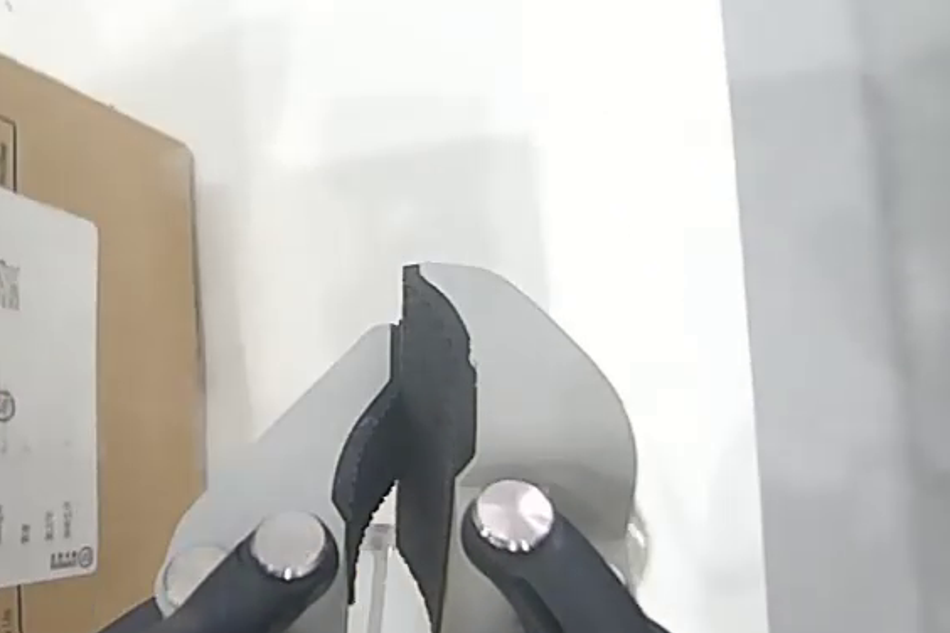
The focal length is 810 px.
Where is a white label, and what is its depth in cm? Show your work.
Pixel: (4, 266)
Endpoints: (5, 188), (7, 584)
Apparent size = √((7 - 5)² + (584 - 188)²) = 396 px
Physical size ≈ 12.8 cm
Distance = focal length × physical size / apparent size = 810 × 12.8 / 396 = 26.2 cm
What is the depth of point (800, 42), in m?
0.849
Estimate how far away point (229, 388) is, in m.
0.355
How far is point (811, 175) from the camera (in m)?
0.835
